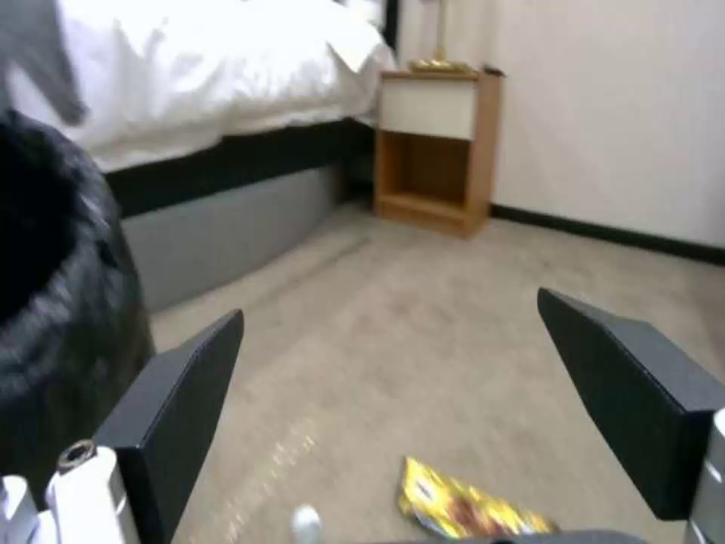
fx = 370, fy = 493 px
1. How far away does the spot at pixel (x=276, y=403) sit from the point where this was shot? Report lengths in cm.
approx. 64 centimeters
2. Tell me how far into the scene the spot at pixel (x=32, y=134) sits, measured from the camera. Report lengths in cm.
approx. 31 centimeters
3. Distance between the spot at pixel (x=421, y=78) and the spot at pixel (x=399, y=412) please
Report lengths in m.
approx. 0.95 meters
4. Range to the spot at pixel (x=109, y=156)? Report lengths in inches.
approx. 27 inches
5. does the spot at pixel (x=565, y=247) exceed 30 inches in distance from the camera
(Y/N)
Y
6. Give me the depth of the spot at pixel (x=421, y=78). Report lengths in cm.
approx. 129 centimeters
